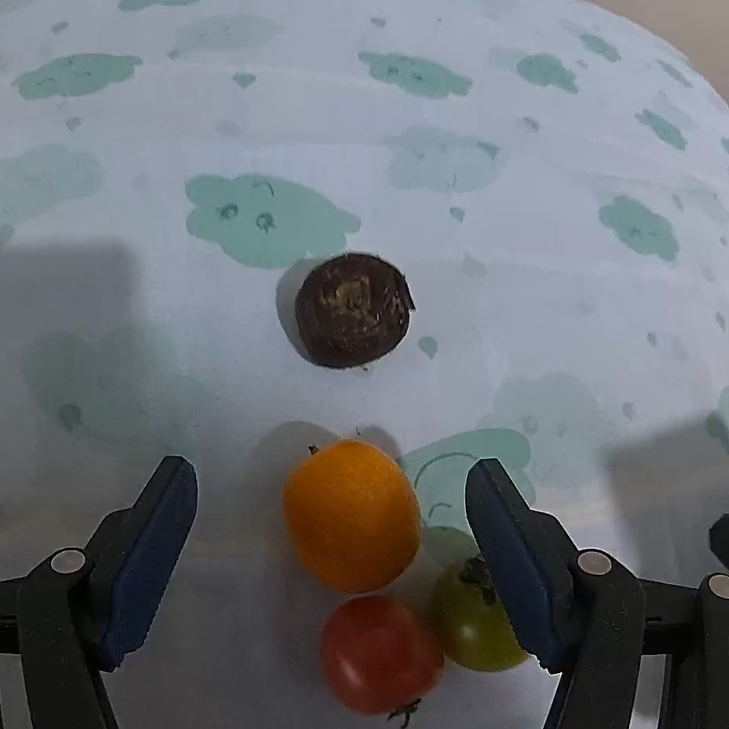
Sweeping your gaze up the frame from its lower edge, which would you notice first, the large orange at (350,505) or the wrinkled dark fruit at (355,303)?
the large orange
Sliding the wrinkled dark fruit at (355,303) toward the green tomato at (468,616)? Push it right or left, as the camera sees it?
right
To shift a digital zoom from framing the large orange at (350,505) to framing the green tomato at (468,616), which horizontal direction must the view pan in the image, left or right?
right
